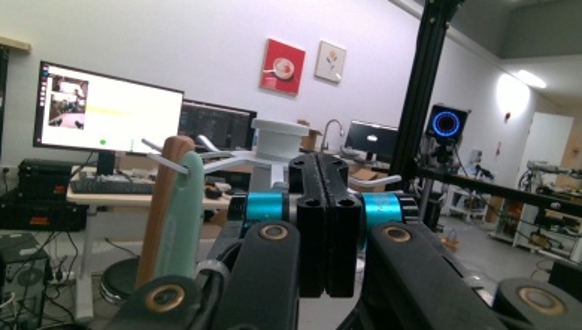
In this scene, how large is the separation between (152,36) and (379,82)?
103.69 inches

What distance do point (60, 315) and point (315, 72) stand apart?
3.037m

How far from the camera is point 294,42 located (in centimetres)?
342.3

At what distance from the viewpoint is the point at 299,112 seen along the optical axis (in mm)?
3578

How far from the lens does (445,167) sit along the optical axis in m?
1.313

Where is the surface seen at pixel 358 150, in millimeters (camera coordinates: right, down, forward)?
(762, -167, 3675)

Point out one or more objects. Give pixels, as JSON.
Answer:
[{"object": "wood-and-mint utensil handle", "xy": [170, 209]}]

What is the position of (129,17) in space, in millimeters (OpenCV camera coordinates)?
(-1313, -1197, 2597)

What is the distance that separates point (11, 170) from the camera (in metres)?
2.347

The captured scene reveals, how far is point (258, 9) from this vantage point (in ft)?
10.396

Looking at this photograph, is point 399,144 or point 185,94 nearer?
point 399,144

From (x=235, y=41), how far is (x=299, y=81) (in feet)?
2.655

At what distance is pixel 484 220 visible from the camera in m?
5.154

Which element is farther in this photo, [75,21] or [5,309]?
[75,21]

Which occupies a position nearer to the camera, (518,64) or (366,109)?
(366,109)

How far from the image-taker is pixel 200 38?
2928 mm

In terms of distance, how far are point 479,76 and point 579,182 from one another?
2.079m

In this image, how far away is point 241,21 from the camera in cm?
309.4
